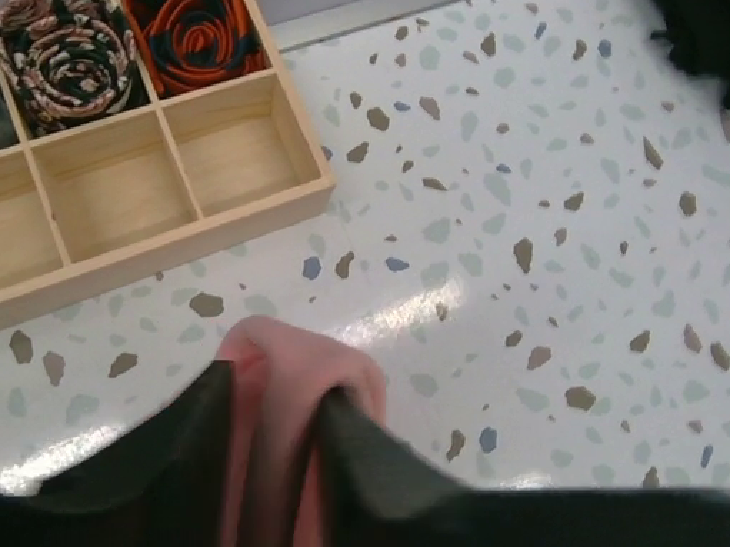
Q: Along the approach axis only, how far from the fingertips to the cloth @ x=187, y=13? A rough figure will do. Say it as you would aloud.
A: Twenty-seven centimetres
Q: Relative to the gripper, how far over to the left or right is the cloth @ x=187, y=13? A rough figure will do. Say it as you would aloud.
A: Left by six centimetres
